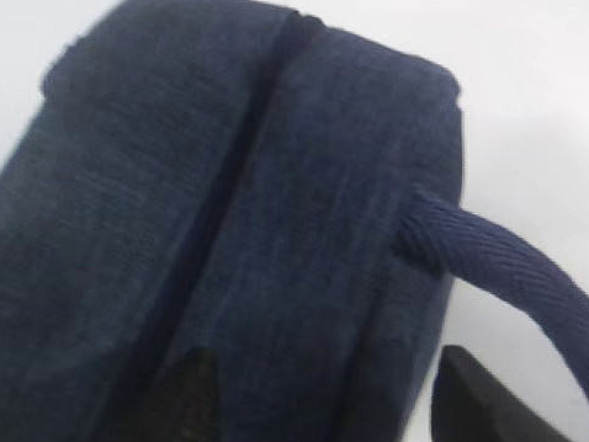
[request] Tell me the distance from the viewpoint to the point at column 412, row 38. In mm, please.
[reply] 314
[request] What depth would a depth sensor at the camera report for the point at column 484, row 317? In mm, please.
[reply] 255
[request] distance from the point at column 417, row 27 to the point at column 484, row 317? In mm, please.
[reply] 155
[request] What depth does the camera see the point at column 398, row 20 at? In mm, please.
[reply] 321
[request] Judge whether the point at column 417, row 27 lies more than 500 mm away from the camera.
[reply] No
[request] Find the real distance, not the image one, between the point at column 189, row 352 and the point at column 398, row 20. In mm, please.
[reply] 259
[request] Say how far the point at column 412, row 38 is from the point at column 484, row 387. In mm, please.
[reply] 250
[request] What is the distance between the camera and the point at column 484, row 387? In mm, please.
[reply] 98
